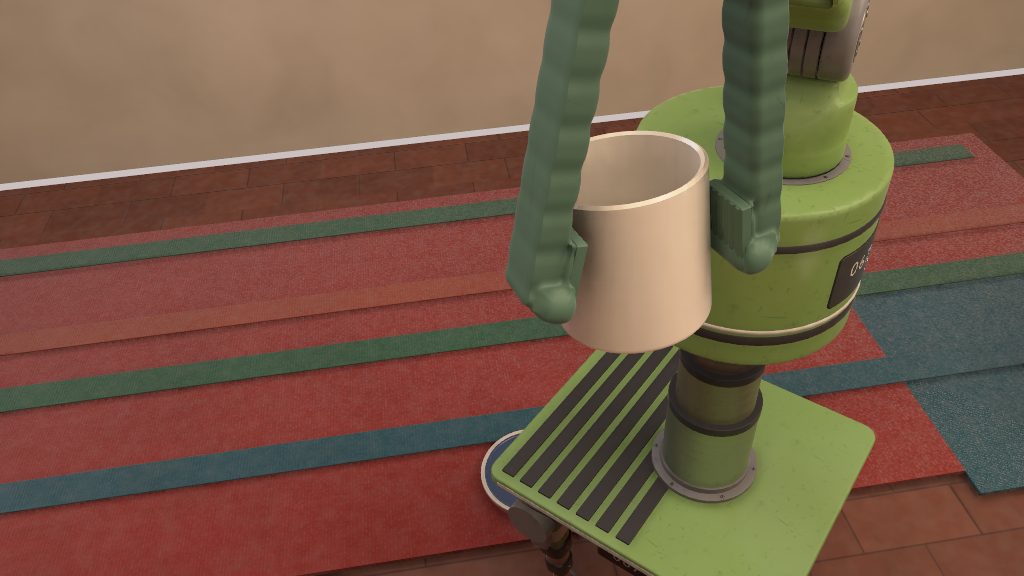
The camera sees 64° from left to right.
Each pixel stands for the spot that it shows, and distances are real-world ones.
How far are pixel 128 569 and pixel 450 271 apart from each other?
1.319 m

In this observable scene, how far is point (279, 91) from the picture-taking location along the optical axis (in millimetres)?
3309

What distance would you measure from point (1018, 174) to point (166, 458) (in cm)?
313.1

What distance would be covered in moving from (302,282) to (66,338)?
29.77 inches

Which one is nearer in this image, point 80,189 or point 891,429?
point 891,429

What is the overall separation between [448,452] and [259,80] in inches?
72.80

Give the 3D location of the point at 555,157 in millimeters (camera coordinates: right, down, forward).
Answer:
(18, -55, 344)

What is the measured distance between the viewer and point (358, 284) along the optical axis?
277.7 centimetres

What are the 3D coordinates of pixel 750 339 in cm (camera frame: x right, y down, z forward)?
(32.5, 7.0, 111.4)

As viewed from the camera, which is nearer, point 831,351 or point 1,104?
point 831,351

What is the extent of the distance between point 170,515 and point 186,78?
1839 millimetres

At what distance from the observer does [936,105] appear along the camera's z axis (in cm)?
355.2

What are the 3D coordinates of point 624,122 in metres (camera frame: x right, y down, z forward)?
(0.490, -0.720, 3.555)

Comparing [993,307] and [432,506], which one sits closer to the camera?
[432,506]

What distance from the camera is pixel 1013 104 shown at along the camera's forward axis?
3.530 metres

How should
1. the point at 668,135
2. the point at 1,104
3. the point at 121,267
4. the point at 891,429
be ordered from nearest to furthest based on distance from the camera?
the point at 668,135, the point at 891,429, the point at 121,267, the point at 1,104

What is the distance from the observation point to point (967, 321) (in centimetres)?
252.0

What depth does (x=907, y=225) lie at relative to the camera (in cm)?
288.1

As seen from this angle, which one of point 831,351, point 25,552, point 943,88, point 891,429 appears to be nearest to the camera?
point 25,552

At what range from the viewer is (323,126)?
11.280 ft

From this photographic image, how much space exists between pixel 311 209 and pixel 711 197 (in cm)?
288.2

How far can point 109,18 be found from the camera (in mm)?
3027

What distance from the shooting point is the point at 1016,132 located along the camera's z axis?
11.023ft
